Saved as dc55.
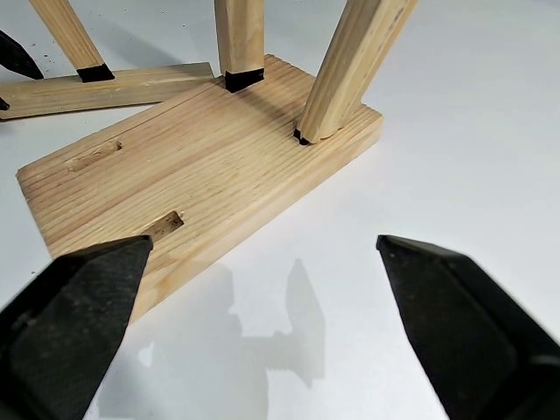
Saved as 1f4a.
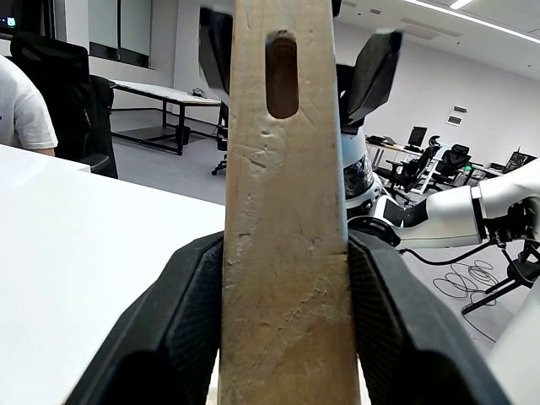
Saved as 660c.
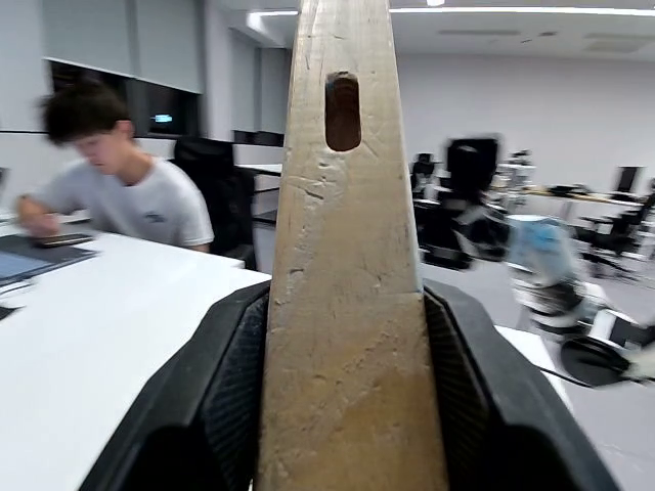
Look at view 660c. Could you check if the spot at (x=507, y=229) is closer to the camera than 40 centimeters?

Yes

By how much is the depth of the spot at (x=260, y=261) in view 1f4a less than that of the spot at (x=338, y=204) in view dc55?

11.0 centimeters

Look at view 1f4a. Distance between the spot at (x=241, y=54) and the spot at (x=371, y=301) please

About 9.2 centimeters

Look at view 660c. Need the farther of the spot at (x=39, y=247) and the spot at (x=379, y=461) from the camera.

The spot at (x=39, y=247)

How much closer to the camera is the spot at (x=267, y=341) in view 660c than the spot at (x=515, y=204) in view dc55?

10.9 centimeters

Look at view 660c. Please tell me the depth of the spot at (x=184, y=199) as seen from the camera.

About 102.5 centimeters

